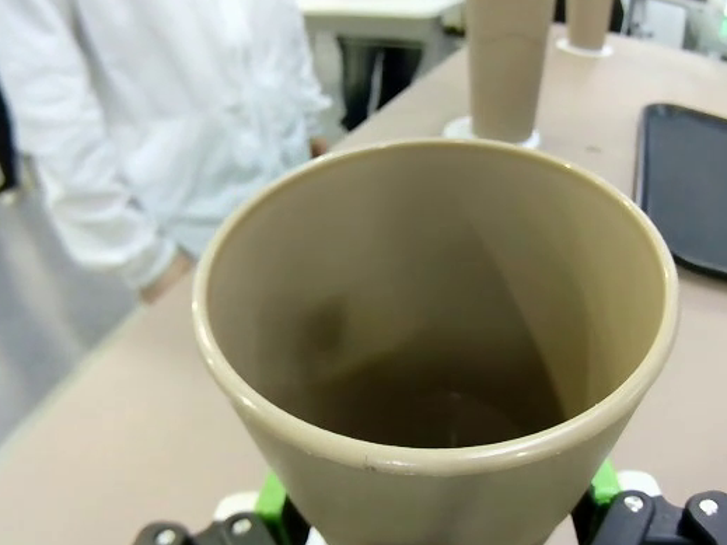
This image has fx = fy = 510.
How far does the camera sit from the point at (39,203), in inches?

It's roughly 84.6in from the lens.

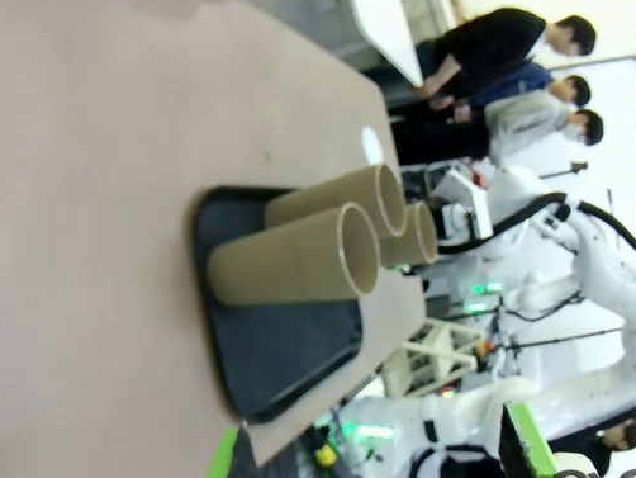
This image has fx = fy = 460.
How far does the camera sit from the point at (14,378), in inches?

It's roughly 10.4in from the lens.

